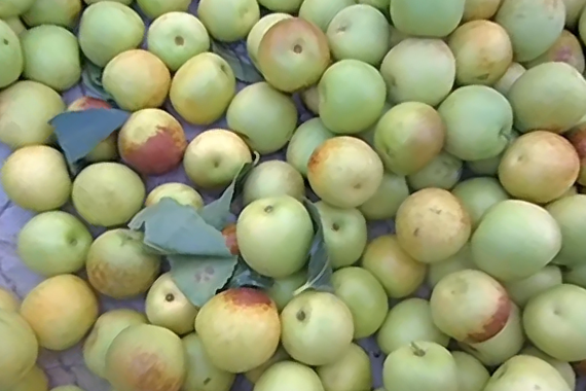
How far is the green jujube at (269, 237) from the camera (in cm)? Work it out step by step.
Endpoints: (275, 196), (275, 280)
Actual size ≈ 4.1 cm
Apparent size = 280 - 196 = 84 px
Focal length ≈ 570 px
Depth = focal length × actual size / apparent size = 570 × 4.1 / 84 = 27.8 cm
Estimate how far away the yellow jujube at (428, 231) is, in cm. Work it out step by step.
Endpoints: (431, 188), (431, 264)
Actual size ≈ 3.9 cm
Apparent size = 264 - 188 = 76 px
Depth = focal length × actual size / apparent size = 570 × 3.9 / 76 = 29.2 cm
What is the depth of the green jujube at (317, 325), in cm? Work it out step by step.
Endpoints: (317, 291), (317, 367)
Actual size ≈ 3.7 cm
Apparent size = 367 - 291 = 76 px
Depth = focal length × actual size / apparent size = 570 × 3.7 / 76 = 27.8 cm
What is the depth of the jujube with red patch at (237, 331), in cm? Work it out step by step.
Endpoints: (195, 331), (281, 331)
Actual size ≈ 4.1 cm
Apparent size = 281 - 195 = 86 px
Depth = focal length × actual size / apparent size = 570 × 4.1 / 86 = 27.2 cm
